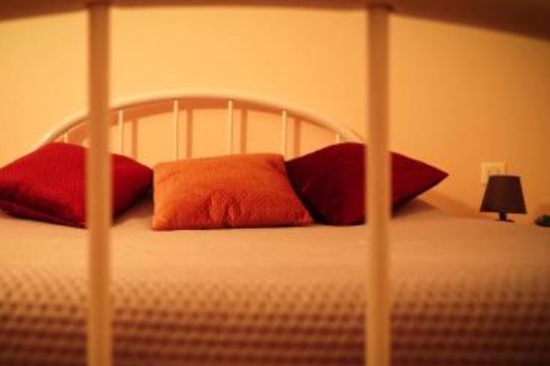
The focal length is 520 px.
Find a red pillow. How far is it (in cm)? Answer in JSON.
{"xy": [57, 184], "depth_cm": 139.7}
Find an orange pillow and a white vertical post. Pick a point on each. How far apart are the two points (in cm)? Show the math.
Orange pillow: at (226, 193), depth ~ 137.1 cm
White vertical post: at (175, 127), depth ~ 185.5 cm
Gap in the image plane ~ 29.6 cm
Depth gap = 185.5 - 137.1 = 48.4 cm
Straight-line distance = sqrt(gap in the image plane**2 + depth gap**2) = sqrt(29.6**2 + 48.4**2) = 56.7 cm
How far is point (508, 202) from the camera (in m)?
1.66
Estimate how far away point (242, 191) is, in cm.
138.1
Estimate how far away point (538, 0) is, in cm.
58.8
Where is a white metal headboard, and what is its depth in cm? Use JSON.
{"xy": [212, 97], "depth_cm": 185.6}
